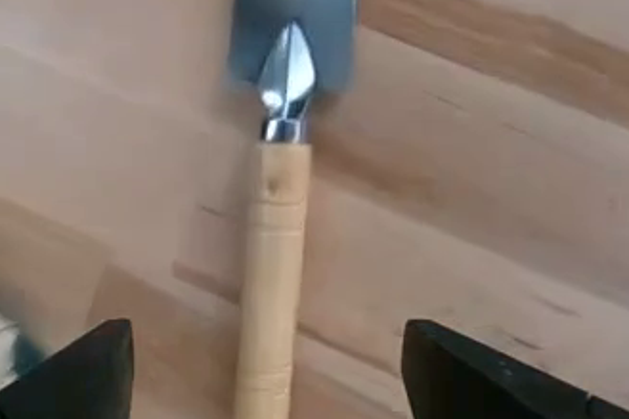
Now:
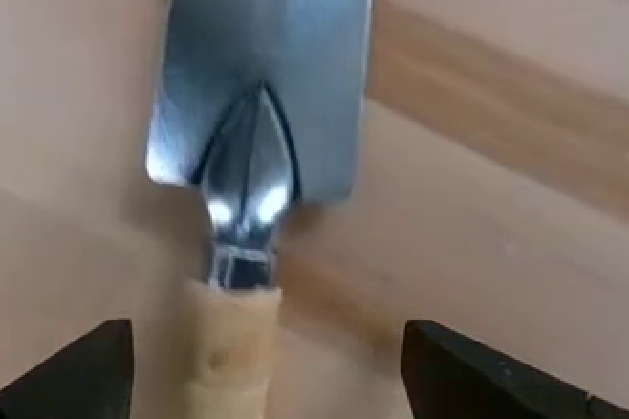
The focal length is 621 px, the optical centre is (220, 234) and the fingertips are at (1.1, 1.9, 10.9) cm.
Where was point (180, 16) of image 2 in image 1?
out of view
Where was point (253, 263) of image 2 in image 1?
[290, 124]
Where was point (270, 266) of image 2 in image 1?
[302, 127]
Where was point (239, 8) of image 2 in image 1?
out of view
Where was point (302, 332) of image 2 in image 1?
[334, 182]
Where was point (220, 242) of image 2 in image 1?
[272, 118]
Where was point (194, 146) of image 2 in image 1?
[253, 58]
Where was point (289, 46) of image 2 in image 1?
out of view
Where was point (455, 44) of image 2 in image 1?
out of view
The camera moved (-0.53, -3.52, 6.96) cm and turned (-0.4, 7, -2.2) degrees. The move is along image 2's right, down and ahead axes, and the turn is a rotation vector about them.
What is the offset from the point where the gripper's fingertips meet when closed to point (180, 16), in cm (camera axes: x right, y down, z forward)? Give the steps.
Match in image 1: out of view, so can't triangulate
Depth ~ 10.3 cm
Right of the camera = (x - centre x) * depth / focal length = (180 - 220) * 10.3 / 621 = -0.7 cm
Down from the camera = (y - centre y) * depth / focal length = (16 - 234) * 10.3 / 621 = -3.6 cm
From the fingertips = (right, down, depth) - fingertips = (-0.7, -3.6, 10.3) - (1.1, 1.9, 10.9) = (-1.8, -5.5, -0.6) cm
Would the fingertips close on that exact spot? no
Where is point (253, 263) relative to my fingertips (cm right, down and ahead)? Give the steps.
Match in image 1: (290, 124)
Lens distortion: small
Corrected for the turn = (290, 124) rotated by (0.4, -7, 2.2) degrees = (218, 122)
Shift in y = 122 - 263 = -141 px
Pixels from centre = 122 - 234 = -112 px
Depth = (focal length * move down - pixels from centre * move ahead) / shift = (621 * (-3.52) - (-112) * 6.96) / (-141) = (-2185.92 - (-779.52)) / (-141) = -1406.4 / (-141) = 10.0 cm
Right of the camera = (x - centre x) * depth / focal length = (253 - 220) * 10.0 / 621 = 0.5 cm
Down from the camera = (y - centre y) * depth / focal length = (263 - 234) * 10.0 / 621 = 0.5 cm
From the fingertips = (right, down, depth) - fingertips = (0.5, 0.5, 10.0) - (1.1, 1.9, 10.9) = (-0.6, -1.4, -0.9) cm
Would the fingertips close on that exact spot? maybe
